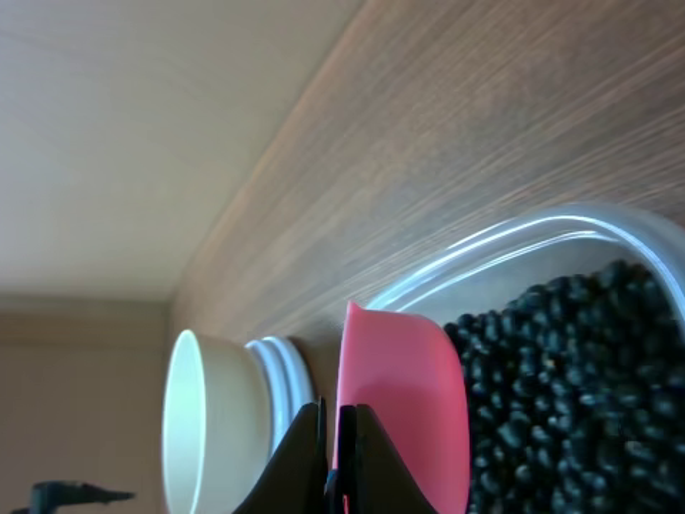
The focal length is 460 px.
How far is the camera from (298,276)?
1.535 ft

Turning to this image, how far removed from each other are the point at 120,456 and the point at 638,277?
1.126 meters

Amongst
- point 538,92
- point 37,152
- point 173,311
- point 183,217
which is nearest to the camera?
point 538,92

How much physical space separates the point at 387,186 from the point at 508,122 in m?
0.112

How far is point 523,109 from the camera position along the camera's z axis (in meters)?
0.241

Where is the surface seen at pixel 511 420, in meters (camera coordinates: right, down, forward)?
(0.062, 0.060, 0.171)

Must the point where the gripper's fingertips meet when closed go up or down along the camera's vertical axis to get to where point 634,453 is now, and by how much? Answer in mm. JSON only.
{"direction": "down", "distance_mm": 26}

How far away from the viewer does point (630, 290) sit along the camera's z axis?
0.150 meters

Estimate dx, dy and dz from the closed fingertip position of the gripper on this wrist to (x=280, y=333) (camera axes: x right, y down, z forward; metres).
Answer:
(-0.066, 0.047, 0.400)

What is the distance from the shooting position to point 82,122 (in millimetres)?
521

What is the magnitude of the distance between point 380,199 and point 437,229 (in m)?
0.073

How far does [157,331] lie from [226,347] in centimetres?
81.7

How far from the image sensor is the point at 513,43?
251 mm

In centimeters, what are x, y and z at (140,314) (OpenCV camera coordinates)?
(-49.7, 14.2, 113.2)

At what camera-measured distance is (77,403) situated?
1009mm

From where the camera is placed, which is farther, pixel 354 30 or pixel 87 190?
pixel 87 190

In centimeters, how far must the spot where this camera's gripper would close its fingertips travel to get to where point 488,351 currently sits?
10.3

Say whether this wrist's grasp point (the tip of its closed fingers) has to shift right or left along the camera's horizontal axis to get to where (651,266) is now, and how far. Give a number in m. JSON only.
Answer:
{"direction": "right", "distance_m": 0.075}

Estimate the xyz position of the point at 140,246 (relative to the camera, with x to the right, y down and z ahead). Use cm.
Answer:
(-37.3, -2.0, 85.0)

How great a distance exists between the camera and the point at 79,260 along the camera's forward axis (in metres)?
0.879

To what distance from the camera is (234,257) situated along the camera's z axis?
2.182 ft

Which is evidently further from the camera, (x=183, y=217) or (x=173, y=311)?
(x=173, y=311)

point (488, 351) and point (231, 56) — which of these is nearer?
point (488, 351)

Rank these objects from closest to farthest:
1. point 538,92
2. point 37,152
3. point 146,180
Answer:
point 538,92, point 37,152, point 146,180

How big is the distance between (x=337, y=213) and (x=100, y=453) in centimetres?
91.1

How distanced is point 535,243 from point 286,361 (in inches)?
12.24

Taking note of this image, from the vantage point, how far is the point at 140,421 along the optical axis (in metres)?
1.050
